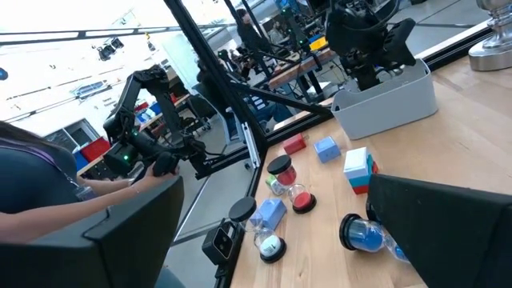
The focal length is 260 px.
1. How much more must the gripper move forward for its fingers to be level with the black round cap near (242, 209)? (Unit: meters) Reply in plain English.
Along the tool axis, the black round cap near (242, 209) sits beyond the tool tip by 0.228 meters.
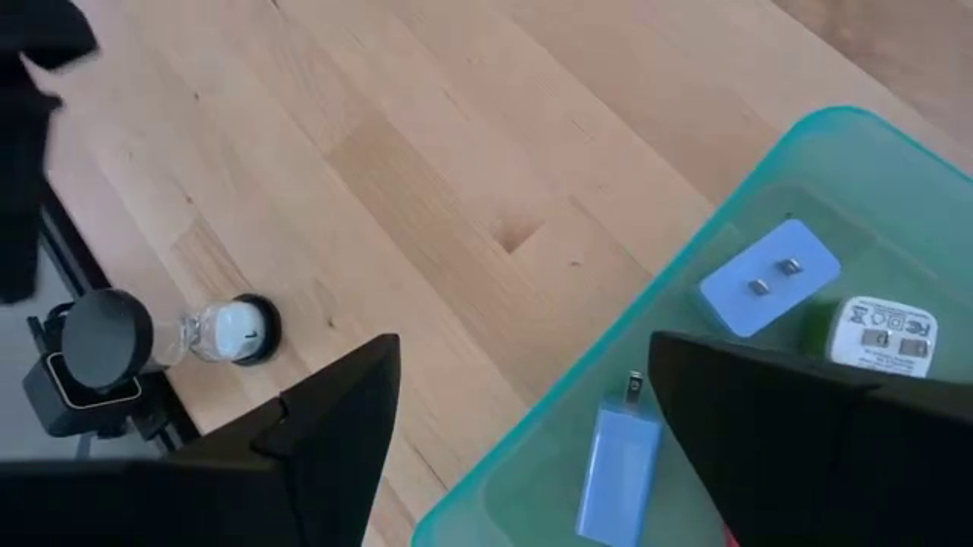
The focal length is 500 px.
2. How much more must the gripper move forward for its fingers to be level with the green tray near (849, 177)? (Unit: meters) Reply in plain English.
Along the tool axis, the green tray near (849, 177) sits beyond the tool tip by 0.141 meters.
